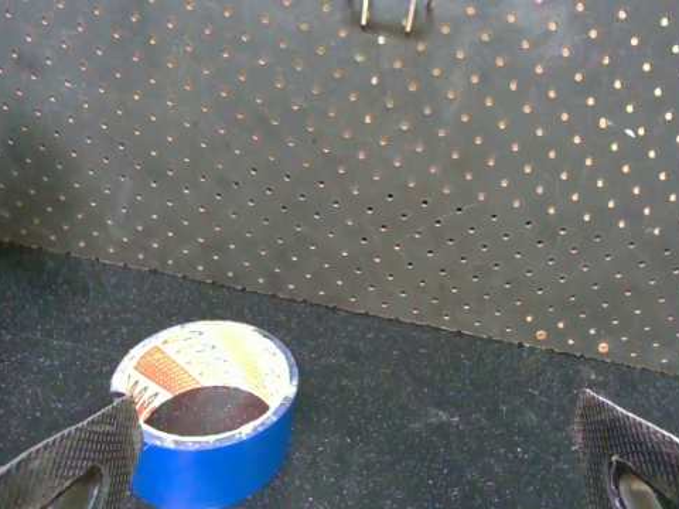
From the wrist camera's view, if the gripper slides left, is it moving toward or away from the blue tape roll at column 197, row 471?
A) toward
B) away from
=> A
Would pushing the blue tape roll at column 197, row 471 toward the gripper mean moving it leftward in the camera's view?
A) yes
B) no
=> B
